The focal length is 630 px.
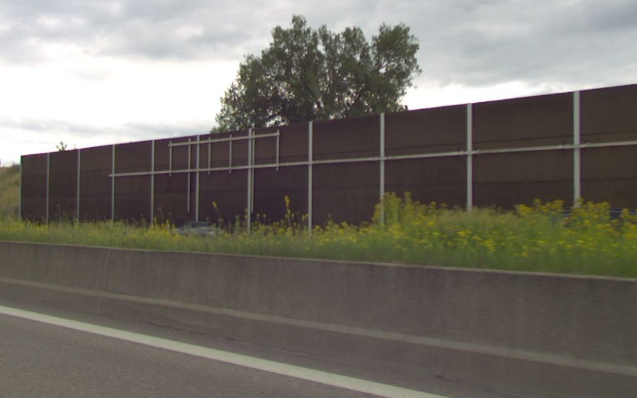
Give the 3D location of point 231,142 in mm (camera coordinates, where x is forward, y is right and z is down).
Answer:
(42114, -5875, -3666)

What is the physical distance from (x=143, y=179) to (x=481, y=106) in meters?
26.8

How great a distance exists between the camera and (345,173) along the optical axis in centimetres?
3710

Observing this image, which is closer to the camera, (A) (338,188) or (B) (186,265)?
(B) (186,265)

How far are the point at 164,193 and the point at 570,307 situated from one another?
43.6m

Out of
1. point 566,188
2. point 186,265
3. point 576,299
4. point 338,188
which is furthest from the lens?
point 338,188

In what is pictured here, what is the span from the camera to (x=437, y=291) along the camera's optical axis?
5667 mm

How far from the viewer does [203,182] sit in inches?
1737

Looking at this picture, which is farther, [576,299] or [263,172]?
[263,172]

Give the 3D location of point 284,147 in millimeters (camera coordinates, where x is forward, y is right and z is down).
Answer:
(39901, -2194, -3143)

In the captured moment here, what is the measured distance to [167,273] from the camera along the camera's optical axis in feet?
25.3

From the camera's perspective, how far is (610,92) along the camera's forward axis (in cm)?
2928

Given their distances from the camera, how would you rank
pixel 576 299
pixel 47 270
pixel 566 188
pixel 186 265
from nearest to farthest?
pixel 576 299 → pixel 186 265 → pixel 47 270 → pixel 566 188

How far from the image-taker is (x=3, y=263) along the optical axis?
33.5ft

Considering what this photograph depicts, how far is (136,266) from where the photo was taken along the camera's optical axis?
8.13 m

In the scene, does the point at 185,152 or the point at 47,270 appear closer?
the point at 47,270

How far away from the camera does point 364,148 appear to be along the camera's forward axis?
120 ft

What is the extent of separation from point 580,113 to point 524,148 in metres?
2.81

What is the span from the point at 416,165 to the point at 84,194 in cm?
3102

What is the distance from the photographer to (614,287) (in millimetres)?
4908

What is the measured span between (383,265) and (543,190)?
26658 mm

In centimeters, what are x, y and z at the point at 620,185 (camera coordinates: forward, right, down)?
(2902, 1298, -58)

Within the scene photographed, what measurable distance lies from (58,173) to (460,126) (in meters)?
37.6
